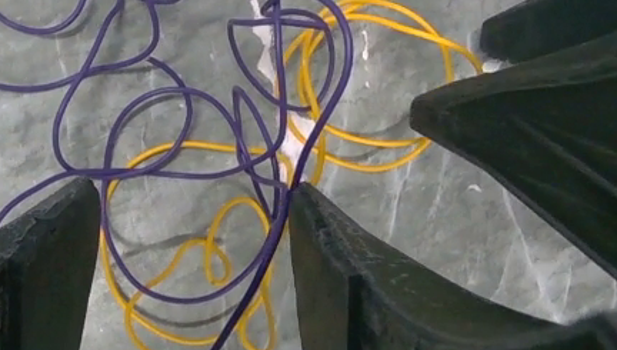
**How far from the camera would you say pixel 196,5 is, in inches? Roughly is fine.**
About 8 in.

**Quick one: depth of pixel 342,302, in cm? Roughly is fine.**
About 9 cm.

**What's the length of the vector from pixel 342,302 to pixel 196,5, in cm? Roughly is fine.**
About 14 cm.

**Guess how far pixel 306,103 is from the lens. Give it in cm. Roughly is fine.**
About 22 cm.

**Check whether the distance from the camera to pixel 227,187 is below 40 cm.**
Yes.

